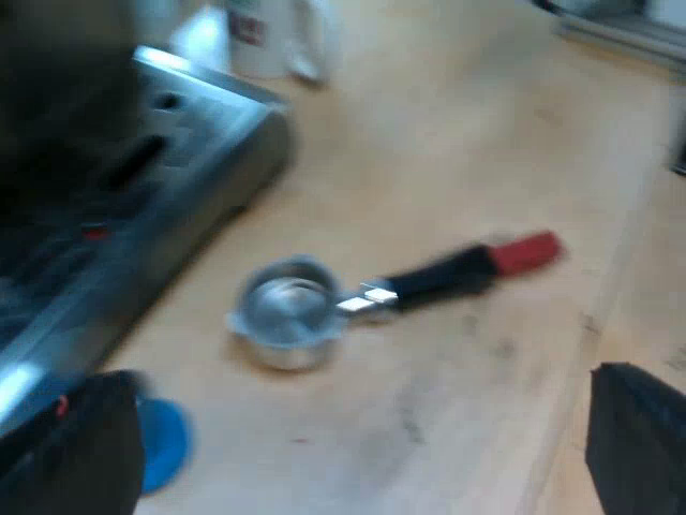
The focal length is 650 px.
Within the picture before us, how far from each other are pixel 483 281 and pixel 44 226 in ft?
0.853

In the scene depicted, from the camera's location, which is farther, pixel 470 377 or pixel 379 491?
pixel 470 377

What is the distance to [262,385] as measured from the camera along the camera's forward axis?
0.376 meters

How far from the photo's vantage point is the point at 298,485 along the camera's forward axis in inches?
13.47

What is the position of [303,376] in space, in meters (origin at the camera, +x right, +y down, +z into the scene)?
(-0.028, 0.060, 0.381)

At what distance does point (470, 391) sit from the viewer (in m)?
0.379

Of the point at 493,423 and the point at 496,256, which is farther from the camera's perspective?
the point at 496,256

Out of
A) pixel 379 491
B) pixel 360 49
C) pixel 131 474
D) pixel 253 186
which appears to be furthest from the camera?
pixel 360 49

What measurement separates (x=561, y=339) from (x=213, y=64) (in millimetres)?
366

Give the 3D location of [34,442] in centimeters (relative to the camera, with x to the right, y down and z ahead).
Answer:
(-4.3, 2.3, 8.9)

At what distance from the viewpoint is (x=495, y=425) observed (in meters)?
0.367

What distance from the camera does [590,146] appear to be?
1.679ft

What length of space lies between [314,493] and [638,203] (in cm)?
31.2

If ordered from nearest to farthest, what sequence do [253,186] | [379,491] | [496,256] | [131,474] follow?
[131,474]
[379,491]
[496,256]
[253,186]

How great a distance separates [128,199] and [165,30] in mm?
253

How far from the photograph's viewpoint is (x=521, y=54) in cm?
58.5

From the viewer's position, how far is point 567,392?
38.1 centimetres

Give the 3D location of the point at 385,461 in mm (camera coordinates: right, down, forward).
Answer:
(18, 101, 352)

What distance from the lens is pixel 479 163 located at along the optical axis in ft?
1.629

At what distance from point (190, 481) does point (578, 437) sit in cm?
21.2

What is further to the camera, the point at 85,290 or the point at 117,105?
the point at 117,105

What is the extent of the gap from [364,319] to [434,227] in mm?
92

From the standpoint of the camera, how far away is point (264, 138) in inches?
17.20
